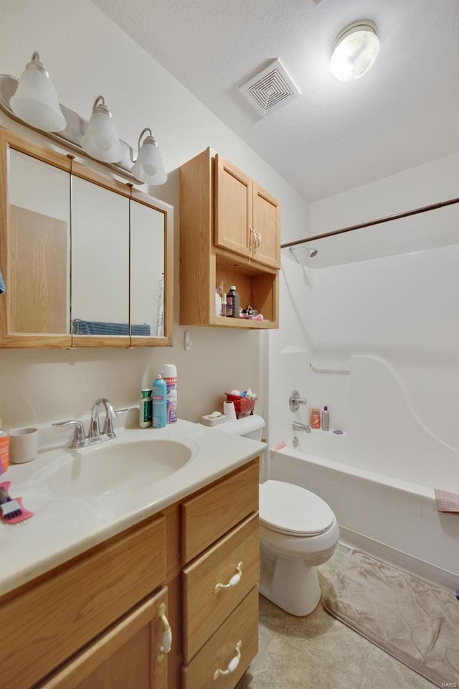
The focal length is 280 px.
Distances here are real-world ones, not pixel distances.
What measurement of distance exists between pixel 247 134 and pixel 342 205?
1.14 m

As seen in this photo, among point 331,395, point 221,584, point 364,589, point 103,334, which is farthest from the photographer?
point 331,395

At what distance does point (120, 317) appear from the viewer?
1118mm

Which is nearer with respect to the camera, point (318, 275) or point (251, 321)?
point (251, 321)

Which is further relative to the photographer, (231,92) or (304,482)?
(304,482)

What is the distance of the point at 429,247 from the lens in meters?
2.12

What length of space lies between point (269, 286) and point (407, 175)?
1.53 metres

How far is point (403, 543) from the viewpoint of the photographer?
1.51 meters

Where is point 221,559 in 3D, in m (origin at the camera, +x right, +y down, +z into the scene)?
(-0.02, 0.61, 0.80)

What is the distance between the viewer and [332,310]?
2494 mm

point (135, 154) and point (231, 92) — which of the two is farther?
point (231, 92)

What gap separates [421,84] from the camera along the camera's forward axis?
1.44 meters

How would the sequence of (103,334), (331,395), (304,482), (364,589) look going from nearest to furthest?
1. (103,334)
2. (364,589)
3. (304,482)
4. (331,395)

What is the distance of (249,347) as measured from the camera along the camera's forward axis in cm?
186

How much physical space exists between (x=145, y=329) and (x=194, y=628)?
3.16ft

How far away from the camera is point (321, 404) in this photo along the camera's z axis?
2.50m

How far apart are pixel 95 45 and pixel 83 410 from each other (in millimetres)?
1411

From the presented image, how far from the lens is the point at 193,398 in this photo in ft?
4.82

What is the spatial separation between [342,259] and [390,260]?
0.42 m

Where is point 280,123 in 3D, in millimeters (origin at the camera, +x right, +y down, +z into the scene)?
(311, -1336, 1701)

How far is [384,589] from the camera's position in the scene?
4.57ft

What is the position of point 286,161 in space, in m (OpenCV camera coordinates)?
(0.42, -1.34, 2.07)

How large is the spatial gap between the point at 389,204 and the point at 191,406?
7.26 feet
